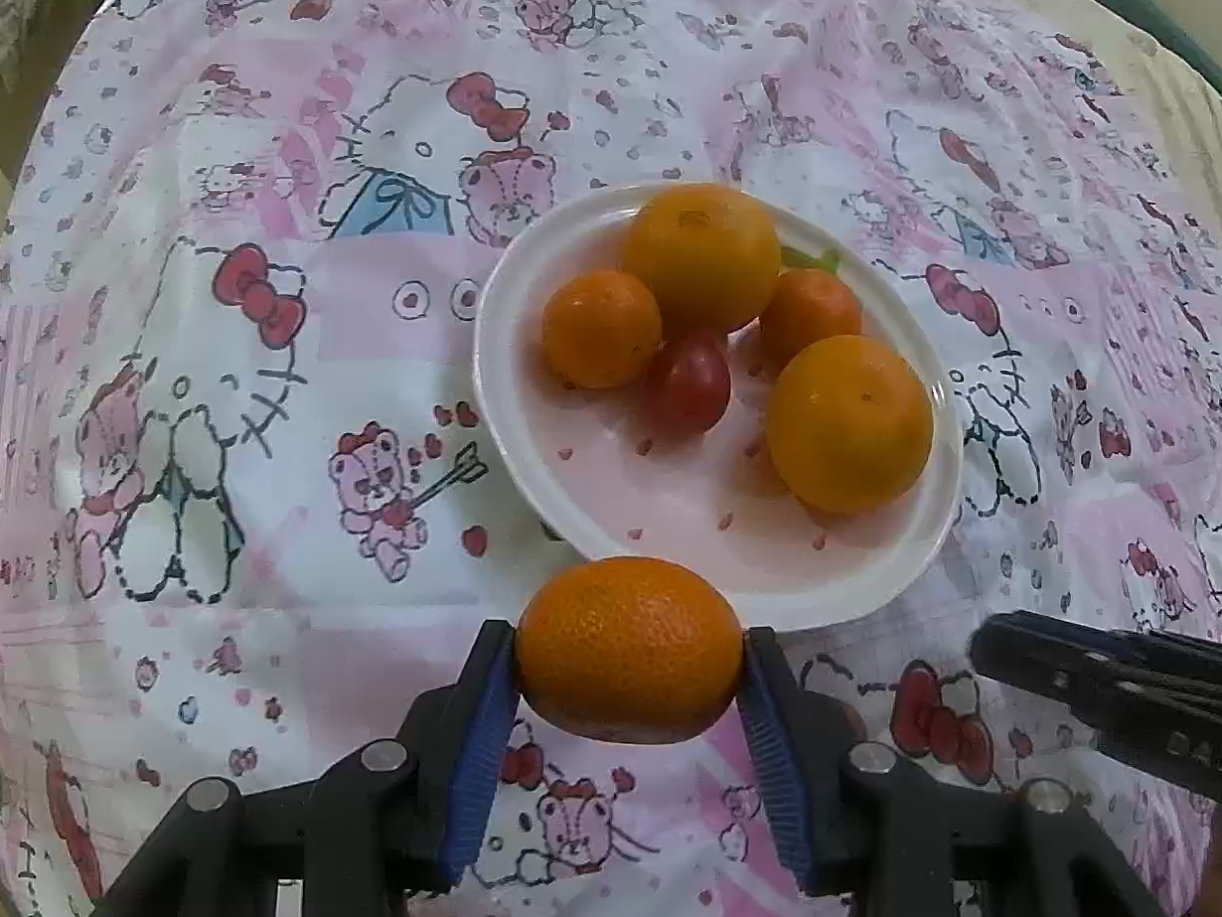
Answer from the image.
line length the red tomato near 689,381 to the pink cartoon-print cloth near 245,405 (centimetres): 15.2
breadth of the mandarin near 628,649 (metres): 0.041
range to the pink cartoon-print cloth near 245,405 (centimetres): 17.1
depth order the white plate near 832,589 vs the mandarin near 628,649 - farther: white plate
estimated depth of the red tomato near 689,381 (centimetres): 21.2
